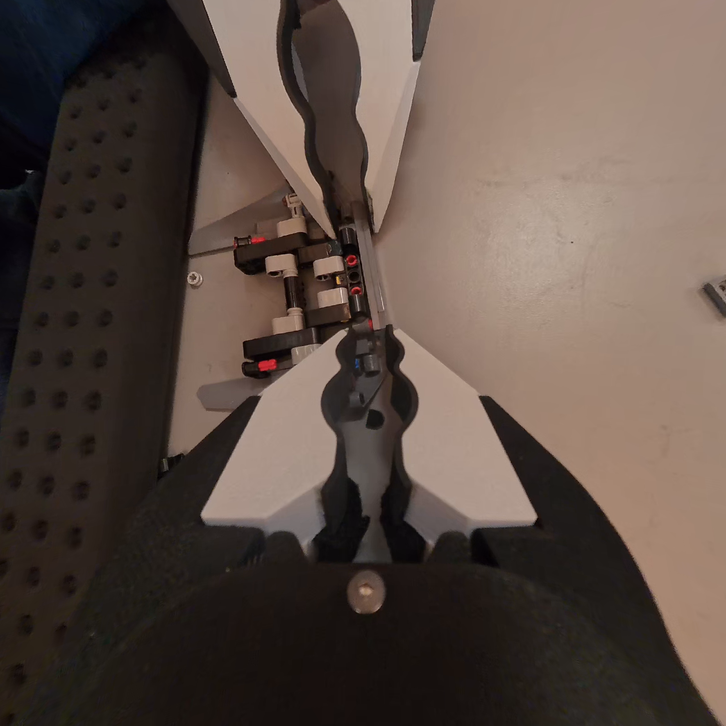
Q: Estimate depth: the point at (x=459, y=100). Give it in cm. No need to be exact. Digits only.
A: 17
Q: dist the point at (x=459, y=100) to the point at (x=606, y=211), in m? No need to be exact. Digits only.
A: 0.09
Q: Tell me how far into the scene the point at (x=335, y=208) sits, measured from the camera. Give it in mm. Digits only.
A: 157
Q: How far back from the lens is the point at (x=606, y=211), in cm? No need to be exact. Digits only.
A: 14
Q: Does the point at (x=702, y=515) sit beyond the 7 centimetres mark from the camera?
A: Yes.
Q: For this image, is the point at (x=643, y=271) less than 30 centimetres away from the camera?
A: Yes.
